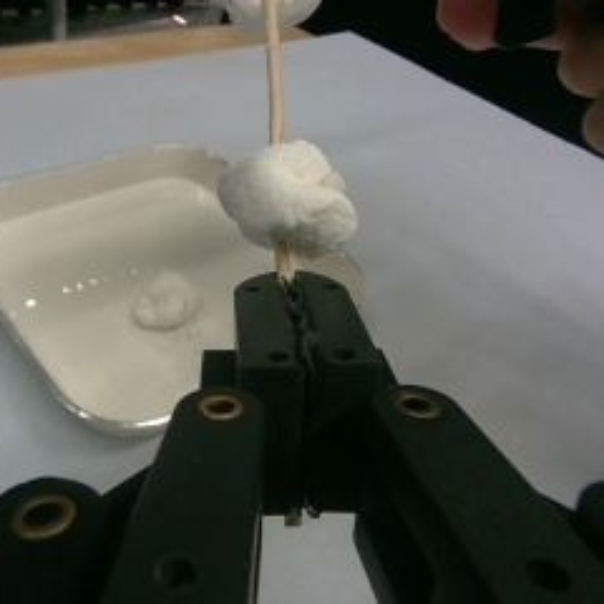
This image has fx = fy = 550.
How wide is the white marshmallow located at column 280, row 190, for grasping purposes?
30 millimeters
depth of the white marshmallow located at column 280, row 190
128 millimeters
